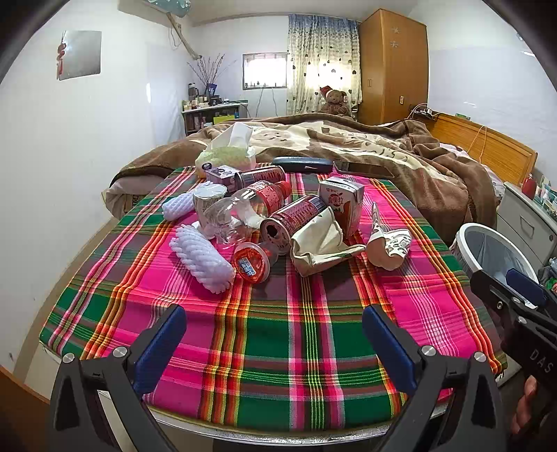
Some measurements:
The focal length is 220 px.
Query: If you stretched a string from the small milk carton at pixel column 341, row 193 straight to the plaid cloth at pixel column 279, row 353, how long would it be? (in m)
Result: 0.193 meters
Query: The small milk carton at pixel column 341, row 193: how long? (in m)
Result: 0.068 meters
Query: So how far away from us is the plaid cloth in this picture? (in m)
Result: 0.159 meters
